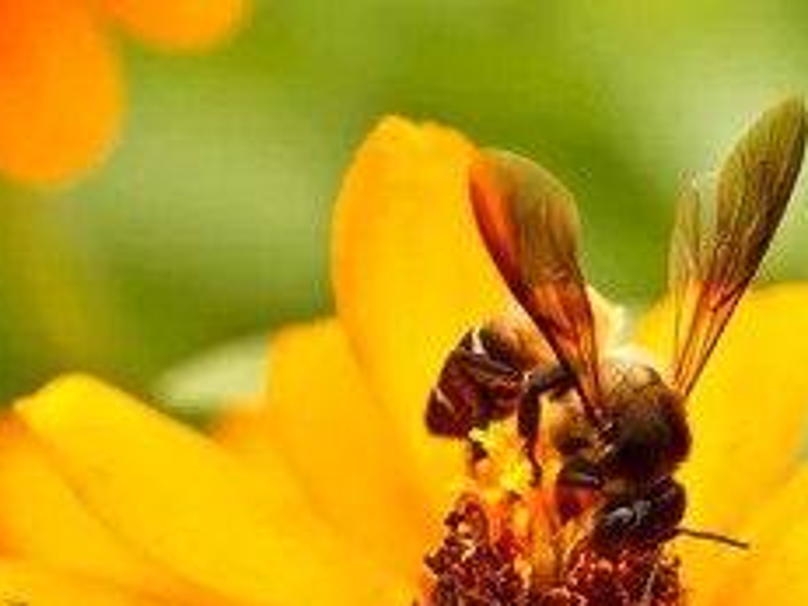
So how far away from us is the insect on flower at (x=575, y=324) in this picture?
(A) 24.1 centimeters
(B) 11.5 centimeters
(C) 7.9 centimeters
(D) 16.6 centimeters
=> (D) 16.6 centimeters
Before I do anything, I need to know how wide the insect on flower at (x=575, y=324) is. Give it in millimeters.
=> 10 millimeters.
